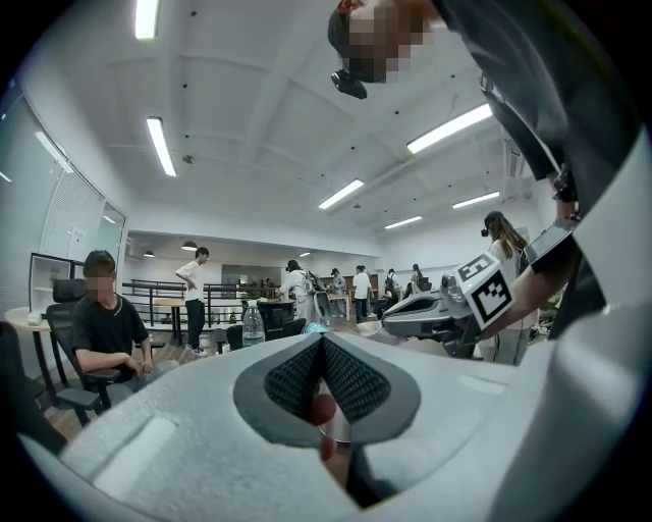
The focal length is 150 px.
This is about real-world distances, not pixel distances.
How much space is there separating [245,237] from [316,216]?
227.0 centimetres

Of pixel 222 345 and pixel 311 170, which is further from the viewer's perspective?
pixel 311 170

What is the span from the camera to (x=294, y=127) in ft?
7.228

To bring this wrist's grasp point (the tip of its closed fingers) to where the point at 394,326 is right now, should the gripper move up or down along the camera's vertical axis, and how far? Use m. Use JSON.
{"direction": "down", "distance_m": 0.053}

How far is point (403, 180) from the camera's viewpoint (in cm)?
331.0

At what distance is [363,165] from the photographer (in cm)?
305.7

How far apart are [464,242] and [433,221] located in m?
1.243

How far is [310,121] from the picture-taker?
6.881ft

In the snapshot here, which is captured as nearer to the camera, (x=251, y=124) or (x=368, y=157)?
(x=251, y=124)

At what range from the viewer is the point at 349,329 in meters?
3.552

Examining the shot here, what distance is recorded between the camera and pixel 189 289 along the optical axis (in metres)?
1.892

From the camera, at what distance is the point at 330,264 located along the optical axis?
581.4 cm

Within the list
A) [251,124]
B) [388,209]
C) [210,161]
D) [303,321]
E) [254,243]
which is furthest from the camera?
[388,209]

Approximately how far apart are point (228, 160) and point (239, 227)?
5.175 feet

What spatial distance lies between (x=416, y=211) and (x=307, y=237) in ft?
12.142

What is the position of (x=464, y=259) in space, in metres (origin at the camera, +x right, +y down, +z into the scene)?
(4.473, -0.013, 3.893)

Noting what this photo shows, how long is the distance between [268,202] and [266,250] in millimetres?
2259

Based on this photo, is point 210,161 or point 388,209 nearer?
point 210,161

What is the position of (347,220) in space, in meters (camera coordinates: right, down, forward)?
(0.910, -1.441, 5.517)

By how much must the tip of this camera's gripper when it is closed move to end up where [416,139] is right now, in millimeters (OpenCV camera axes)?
(1197, -1620, 1403)

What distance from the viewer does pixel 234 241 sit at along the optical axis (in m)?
3.483

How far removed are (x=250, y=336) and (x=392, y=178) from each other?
4.020 m

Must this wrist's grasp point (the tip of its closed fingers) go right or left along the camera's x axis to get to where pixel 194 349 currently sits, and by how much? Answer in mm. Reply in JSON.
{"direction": "left", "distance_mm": 2016}

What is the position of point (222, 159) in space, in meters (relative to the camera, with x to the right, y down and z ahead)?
(-2.116, -2.119, 2.570)

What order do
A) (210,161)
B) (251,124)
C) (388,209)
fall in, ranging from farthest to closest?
(388,209)
(210,161)
(251,124)

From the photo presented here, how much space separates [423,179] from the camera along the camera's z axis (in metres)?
3.158

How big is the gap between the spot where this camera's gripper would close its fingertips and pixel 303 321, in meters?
1.004
